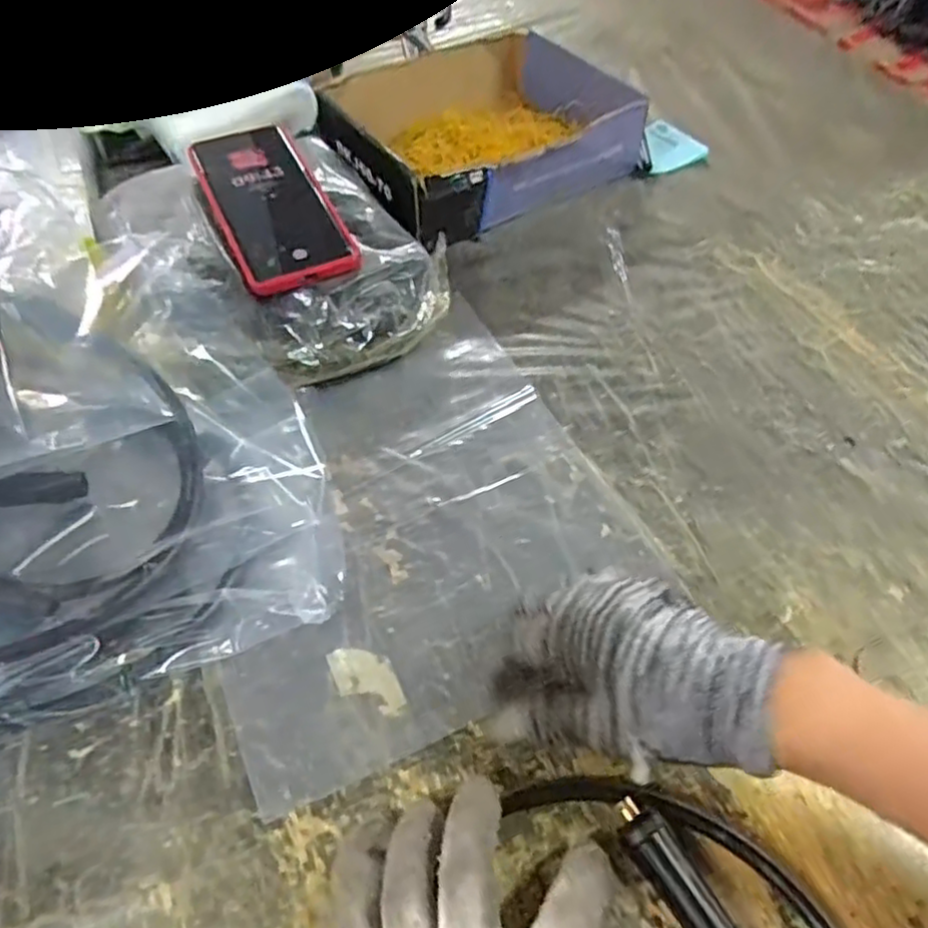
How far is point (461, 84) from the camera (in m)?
0.611
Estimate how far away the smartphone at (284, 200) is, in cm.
49.7
